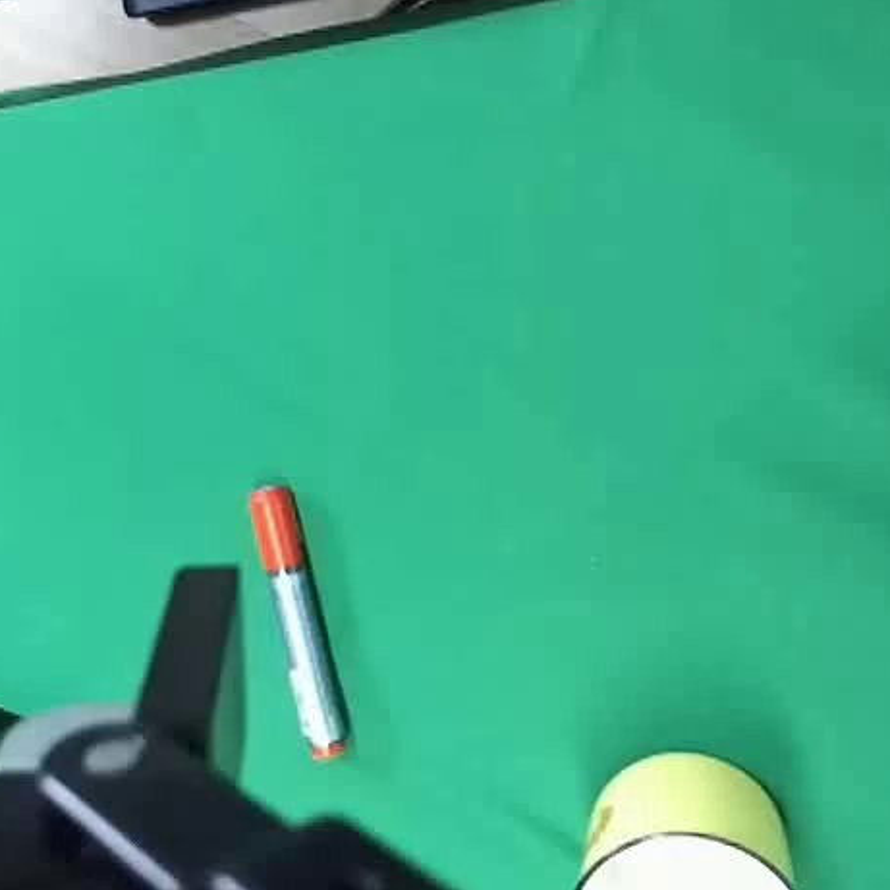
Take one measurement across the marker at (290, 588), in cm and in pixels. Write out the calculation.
Real size ≈ 13.1 cm
Endpoints: (266, 487), (331, 759)
Size in the image = sqrt((331 - 266)^2 + (759 - 487)^2) = 280 px
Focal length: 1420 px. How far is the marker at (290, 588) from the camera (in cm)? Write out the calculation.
Distance = focal length * real size / size in the image = 1420 * 13.1 / 280 = 66.4 cm
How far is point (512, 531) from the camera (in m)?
0.626
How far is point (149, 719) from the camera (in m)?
0.122
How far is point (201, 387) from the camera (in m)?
0.639
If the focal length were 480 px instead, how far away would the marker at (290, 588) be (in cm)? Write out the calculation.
Distance = focal length * real size / size in the image = 480 * 13.1 / 280 = 22.5 cm
